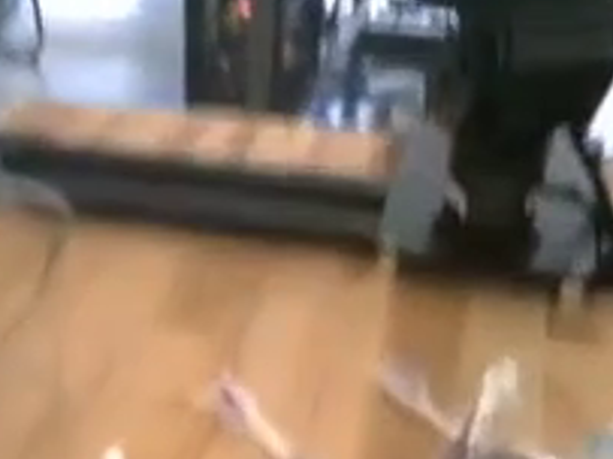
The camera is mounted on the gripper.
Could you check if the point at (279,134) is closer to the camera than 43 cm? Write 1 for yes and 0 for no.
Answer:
0
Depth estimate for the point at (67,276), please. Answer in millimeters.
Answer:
The point at (67,276) sits about 601 mm away.
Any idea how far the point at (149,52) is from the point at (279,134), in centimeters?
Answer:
About 273.7 cm, straight-line.
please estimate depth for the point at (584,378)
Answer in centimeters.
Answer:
54.1 cm or so.
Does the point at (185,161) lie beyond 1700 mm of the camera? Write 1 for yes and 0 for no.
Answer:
0
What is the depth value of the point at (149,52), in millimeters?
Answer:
That's 3412 mm.
